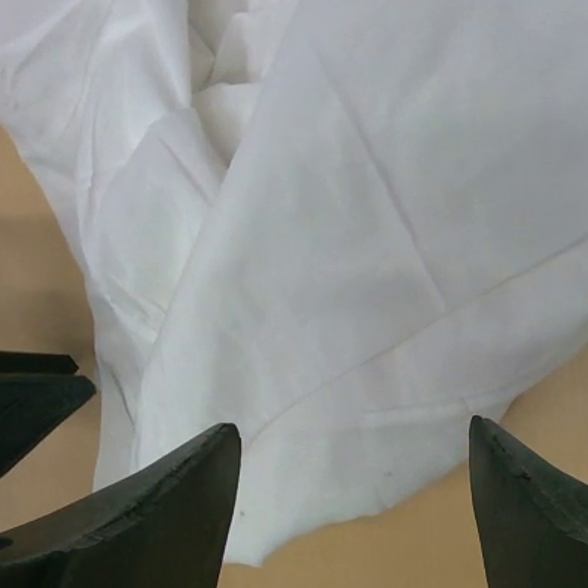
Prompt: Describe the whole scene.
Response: A wrinkled white piece of fabric lies spread over a plain tan surface, with folds bunched toward the upper left. Two dark gripper fingers reach in from the bottom corners, and another dark, angular object pokes in from the left edge.

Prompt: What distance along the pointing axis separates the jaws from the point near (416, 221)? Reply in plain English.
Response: Ignoring sideways offset, the point near (416, 221) is ahead of the fingertips along the gripper's axis by 4.0 inches.

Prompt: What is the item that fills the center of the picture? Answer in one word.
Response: Cloth

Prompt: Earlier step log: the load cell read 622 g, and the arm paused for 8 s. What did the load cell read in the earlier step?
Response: 622 g

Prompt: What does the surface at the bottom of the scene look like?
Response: It is a plain, smooth-looking tan surface.

